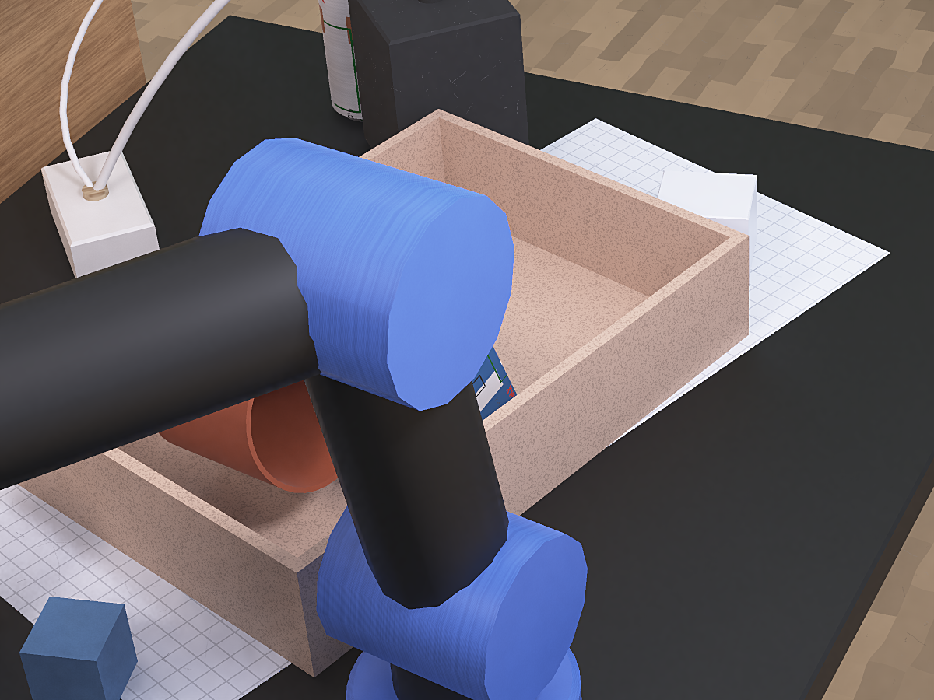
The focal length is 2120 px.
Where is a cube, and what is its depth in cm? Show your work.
Pixel: (79, 651)
Opposite edges: (22, 648), (134, 648)
Span in pixels = 134 - 22 = 112 px
Physical span ~ 6.2 cm
Depth = focal length * physical span / span in pixels = 2120 * 6.2 / 112 = 117.4 cm
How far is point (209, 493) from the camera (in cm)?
124.4
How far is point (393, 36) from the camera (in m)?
1.412
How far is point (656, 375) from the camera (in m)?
1.267
